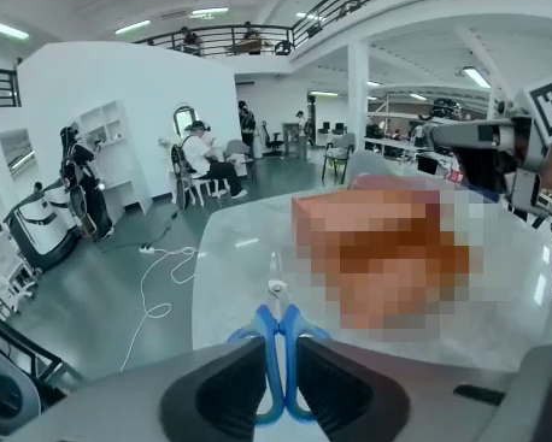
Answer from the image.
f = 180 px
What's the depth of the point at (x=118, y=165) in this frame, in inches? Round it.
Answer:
100 in
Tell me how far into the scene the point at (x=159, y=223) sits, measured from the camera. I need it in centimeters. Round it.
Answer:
227 cm
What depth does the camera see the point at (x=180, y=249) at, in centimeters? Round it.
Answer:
167 cm
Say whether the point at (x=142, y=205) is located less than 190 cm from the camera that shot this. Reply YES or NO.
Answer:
NO
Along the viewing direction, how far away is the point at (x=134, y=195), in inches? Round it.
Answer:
117 in
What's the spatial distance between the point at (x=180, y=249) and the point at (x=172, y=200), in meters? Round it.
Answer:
1.58 m
